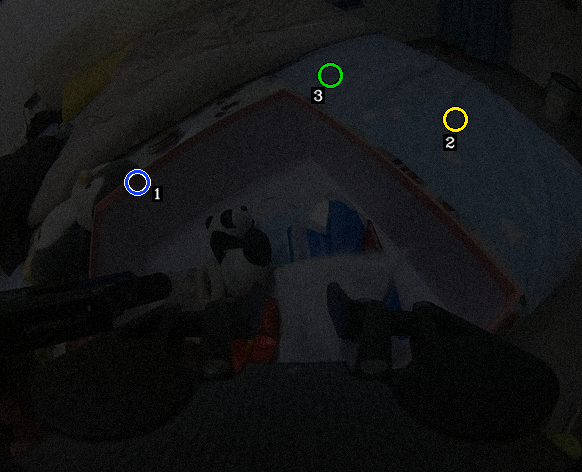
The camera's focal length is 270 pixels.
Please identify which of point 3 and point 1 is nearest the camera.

point 1

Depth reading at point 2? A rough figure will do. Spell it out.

thirty-eight centimetres

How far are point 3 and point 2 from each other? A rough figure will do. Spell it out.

twenty-nine centimetres

